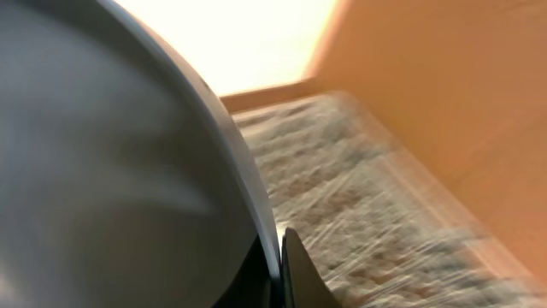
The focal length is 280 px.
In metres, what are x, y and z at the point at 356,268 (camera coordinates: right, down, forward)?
(0.130, 0.175, 0.419)

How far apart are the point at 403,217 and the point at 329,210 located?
14.0 centimetres

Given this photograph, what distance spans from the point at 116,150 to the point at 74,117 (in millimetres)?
22

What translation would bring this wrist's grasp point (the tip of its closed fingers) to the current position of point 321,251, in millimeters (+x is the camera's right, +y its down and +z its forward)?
(76, 113, 317)

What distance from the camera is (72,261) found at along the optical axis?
128 millimetres

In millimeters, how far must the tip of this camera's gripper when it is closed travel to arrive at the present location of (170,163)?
59

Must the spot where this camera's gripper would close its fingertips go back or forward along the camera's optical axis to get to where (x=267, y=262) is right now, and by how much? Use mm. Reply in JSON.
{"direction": "back", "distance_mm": 27}

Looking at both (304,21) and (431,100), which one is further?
(304,21)

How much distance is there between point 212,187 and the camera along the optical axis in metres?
0.116

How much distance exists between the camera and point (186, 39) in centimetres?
45.3

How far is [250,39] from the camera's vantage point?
0.535 metres

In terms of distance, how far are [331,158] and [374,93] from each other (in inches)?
7.33

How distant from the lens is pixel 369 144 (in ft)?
1.804

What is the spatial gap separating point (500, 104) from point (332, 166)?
0.277 meters

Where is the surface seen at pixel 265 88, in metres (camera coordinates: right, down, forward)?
(-0.014, -0.156, 0.678)

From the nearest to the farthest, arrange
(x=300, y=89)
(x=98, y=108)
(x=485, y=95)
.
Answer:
(x=98, y=108), (x=485, y=95), (x=300, y=89)

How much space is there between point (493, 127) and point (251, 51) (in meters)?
0.446

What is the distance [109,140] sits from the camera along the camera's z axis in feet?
0.404

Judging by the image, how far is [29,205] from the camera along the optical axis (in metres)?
0.127

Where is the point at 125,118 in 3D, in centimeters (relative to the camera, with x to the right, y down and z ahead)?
(-6.3, -1.5, 11.9)

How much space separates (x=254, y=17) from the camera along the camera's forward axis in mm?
502

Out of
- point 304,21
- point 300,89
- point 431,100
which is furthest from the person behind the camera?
point 300,89

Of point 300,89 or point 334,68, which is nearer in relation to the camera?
point 334,68

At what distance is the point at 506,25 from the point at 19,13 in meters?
0.538

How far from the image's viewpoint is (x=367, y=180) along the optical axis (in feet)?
1.673

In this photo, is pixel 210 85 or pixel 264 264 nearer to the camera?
pixel 264 264

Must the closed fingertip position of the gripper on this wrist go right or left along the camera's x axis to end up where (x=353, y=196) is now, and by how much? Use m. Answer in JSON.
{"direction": "right", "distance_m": 0.145}
